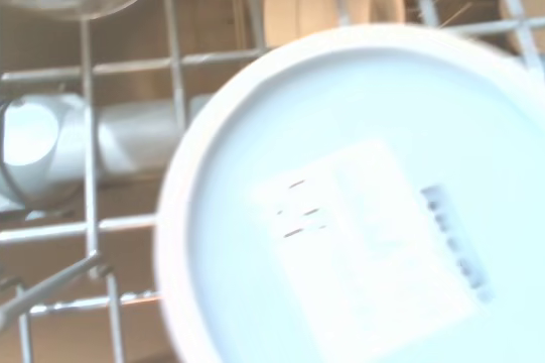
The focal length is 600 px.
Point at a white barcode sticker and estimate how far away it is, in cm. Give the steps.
Position in the image: (377, 281)
Opposite edges: (321, 160), (407, 344)
Size in the image = √((407 - 321)² + (344 - 160)²) = 203 px
Actual size ≈ 3.2 cm
Distance from the camera = focal length × actual size / size in the image = 600 × 3.2 / 203 = 9.5 cm
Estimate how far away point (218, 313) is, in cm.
9.2
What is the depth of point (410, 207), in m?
0.100
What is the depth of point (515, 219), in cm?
9.9
